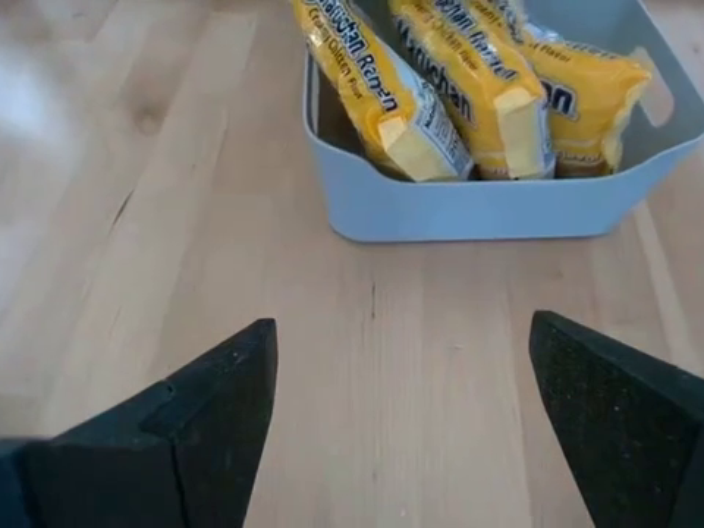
For the fingertips to be even with the grey tub near 499,206, the arm must advance 14.7 centimetres.
In this image, the grey tub near 499,206 sits on the gripper's right.
